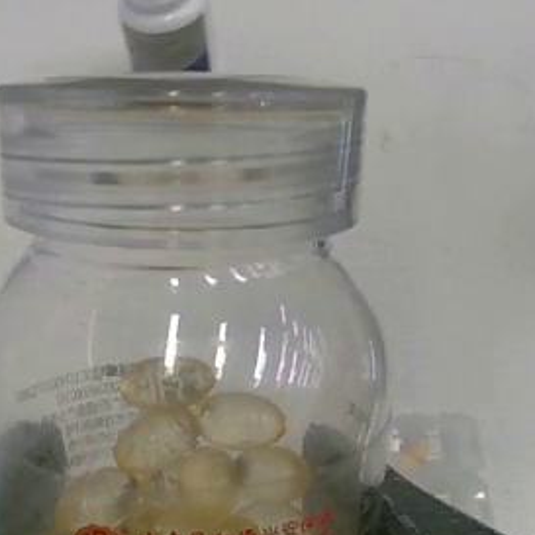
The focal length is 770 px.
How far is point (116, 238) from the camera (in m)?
0.072
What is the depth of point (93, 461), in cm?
7.7
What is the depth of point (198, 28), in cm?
42.5
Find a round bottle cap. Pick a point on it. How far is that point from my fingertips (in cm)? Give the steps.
Where the fingertips would meet: at (181, 442), depth ≈ 14.9 cm
Round bottle cap: at (183, 163), depth ≈ 6.8 cm
Forward = object depth - fingertip depth = 6.8 - 14.9 = -8.1 cm
Right of the fingertips ≈ 0.0 cm
Down from the fingertips ≈ -3.4 cm
Straight-line distance = √(forward² + right² + down²) = √((-8.1)² + 0.0² + (-3.4)²) = 8.8 cm
